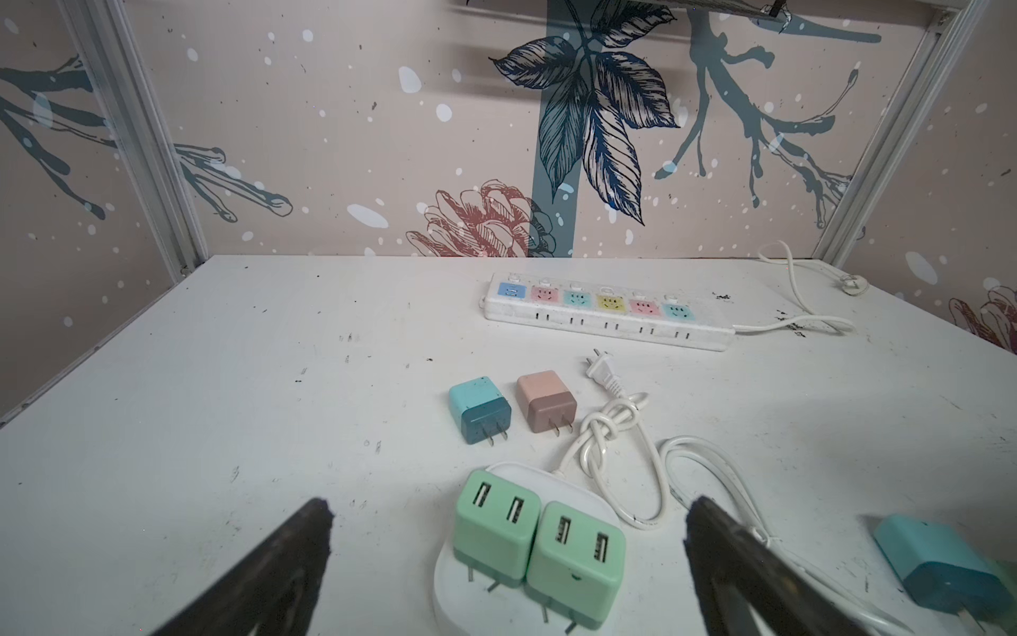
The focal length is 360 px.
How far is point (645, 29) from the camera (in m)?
0.543
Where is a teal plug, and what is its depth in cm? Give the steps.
Position in the image: (496, 506)
Opposite edges: (477, 570), (514, 483)
Apparent span = sqrt((514 - 477)^2 + (570 - 483)^2) = 95 px
Physical span ≈ 4.7 cm
Depth = focal length * physical span / apparent span = 360 * 4.7 / 95 = 17.8 cm
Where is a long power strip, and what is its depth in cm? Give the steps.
Position in the image: (588, 308)
Opposite edges: (486, 294), (732, 326)
Apparent span = sqrt((732 - 486)^2 + (326 - 294)^2) = 248 px
Physical span ≈ 29.9 cm
Depth = focal length * physical span / apparent span = 360 * 29.9 / 248 = 43.4 cm
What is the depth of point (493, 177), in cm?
60.5
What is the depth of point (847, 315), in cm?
54.2
